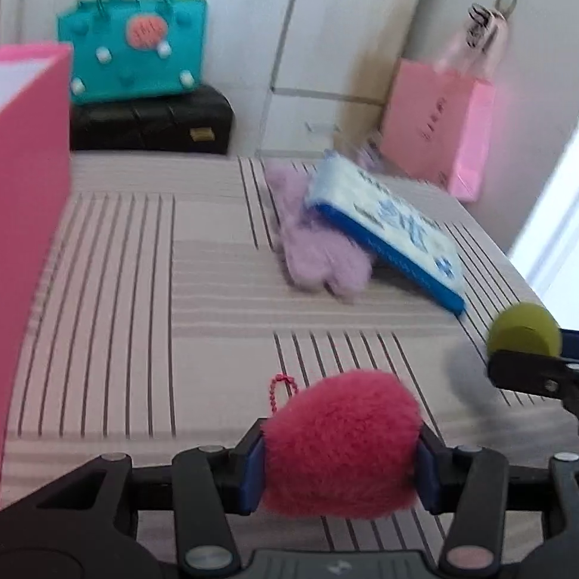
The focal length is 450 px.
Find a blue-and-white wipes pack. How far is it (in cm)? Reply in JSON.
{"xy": [349, 195], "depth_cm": 26.6}
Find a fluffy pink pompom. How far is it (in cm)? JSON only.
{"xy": [341, 443], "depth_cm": 13.1}
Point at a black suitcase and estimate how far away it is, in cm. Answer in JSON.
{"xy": [192, 123], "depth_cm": 80.0}
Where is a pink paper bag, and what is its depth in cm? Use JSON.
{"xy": [438, 120], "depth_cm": 87.6}
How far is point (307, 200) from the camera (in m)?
0.251
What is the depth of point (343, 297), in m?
0.272
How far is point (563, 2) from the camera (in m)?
0.591
